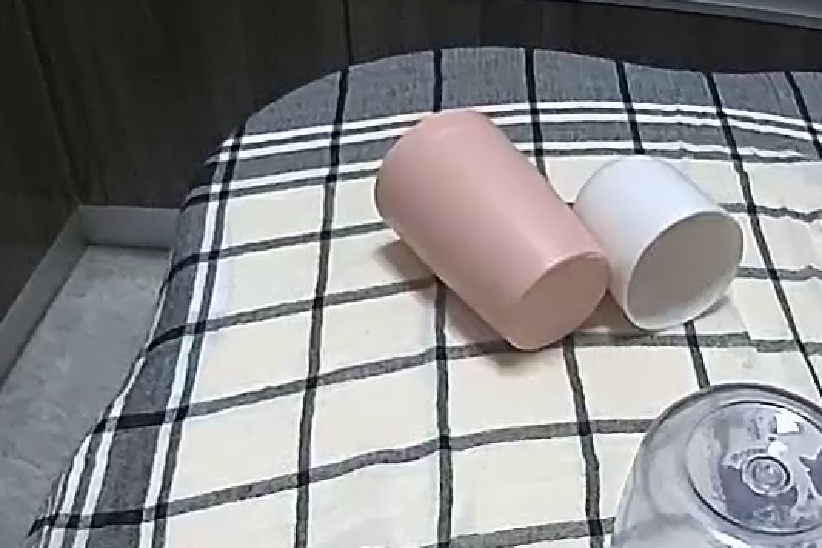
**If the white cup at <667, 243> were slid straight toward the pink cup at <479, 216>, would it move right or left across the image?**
left

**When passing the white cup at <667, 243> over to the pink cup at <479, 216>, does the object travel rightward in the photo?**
no

